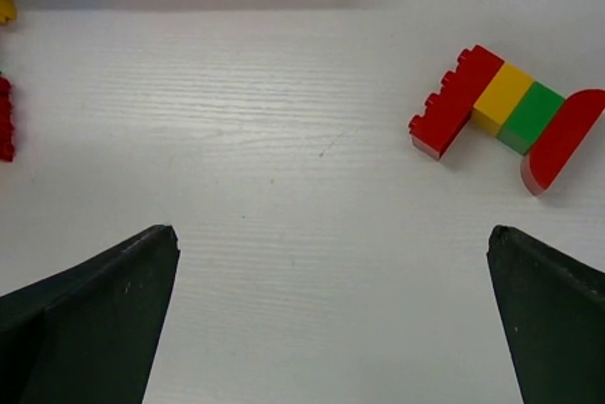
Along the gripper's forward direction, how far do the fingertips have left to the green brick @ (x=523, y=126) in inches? about 4.8 inches
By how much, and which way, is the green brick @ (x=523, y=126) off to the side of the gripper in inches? 4.1 inches right
